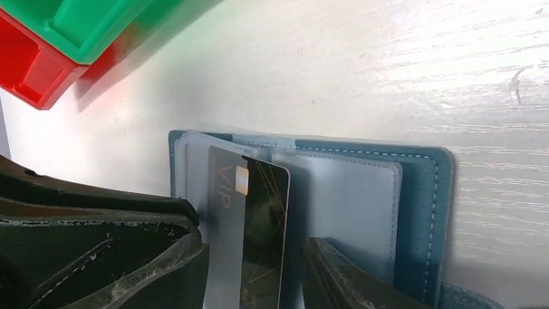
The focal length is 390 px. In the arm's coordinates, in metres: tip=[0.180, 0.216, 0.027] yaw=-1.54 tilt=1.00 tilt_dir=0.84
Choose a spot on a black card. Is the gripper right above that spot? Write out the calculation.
Black card: pixel (248, 181)
Spot straight below the gripper: (269, 240)
Error right in the image: about -0.014 m
Error up in the image: about 0.021 m
Image right, in the arm's axes = (cos(yaw), sin(yaw)) = (cos(-1.54), sin(-1.54)) = (0.031, -1.000)
Image up, in the arm's axes = (-sin(yaw), cos(yaw)) = (1.000, 0.031)
Move = error right * image right + error up * image up = -0.014 * (0.031, -1.000) + 0.021 * (1.000, 0.031) = (0.021, 0.015) m
Goal = tip + move = (0.180, 0.216) + (0.021, 0.015) = (0.201, 0.231) m
Length of the move = sqrt(0.021^2 + 0.015^2) = 0.026 m
Lined up (within 0.02 m)? 0.026 >= 0.02, so no
